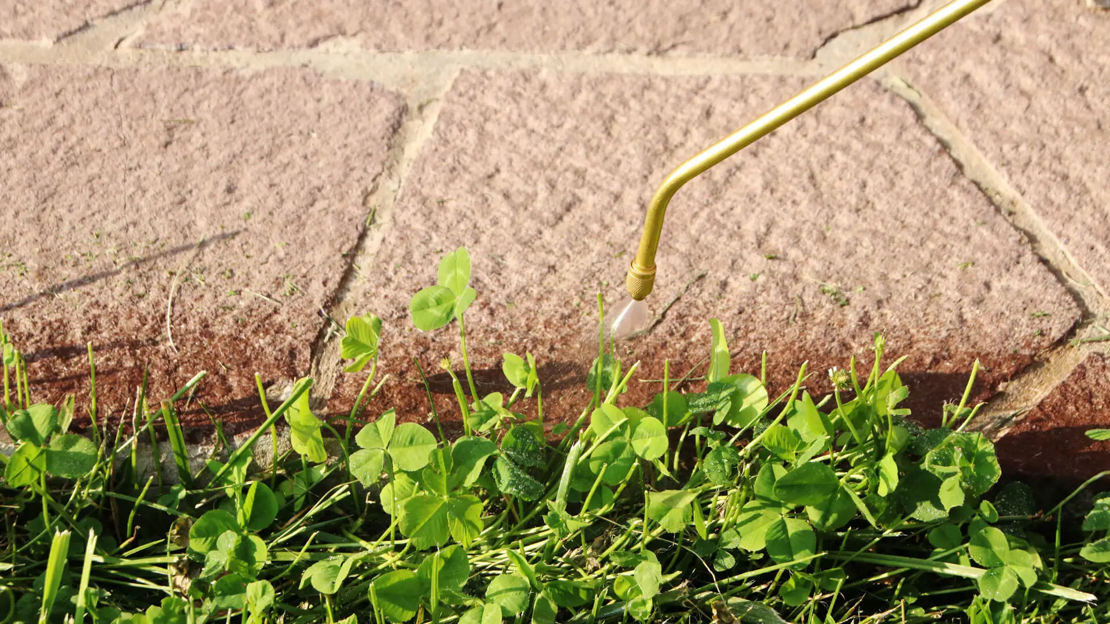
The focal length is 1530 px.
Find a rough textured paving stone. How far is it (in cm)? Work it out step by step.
Pixel: (726, 227)
Edges: (393, 216), (1048, 272)
Apparent size = sqrt((1048 - 393)**2 + (272 - 216)**2) = 657 px
Real size ~ 23.3 cm
Depth = focal length * real size / apparent size = 1530 * 23.3 / 657 = 54.3 cm
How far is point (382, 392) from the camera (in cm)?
49.7
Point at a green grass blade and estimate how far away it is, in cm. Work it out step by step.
Pixel: (177, 443)
Edges: (166, 401), (188, 486)
Apparent size = sqrt((188 - 166)**2 + (486 - 401)**2) = 88 px
Real size ~ 2.7 cm
Depth = focal length * real size / apparent size = 1530 * 2.7 / 88 = 46.9 cm
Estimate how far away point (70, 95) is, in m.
0.587
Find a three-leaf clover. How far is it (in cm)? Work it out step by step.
Pixel: (444, 293)
Edges: (421, 330), (470, 255)
Apparent size = sqrt((470 - 421)**2 + (330 - 255)**2) = 90 px
Real size ~ 2.7 cm
Depth = focal length * real size / apparent size = 1530 * 2.7 / 90 = 45.9 cm
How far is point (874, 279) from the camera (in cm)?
53.0
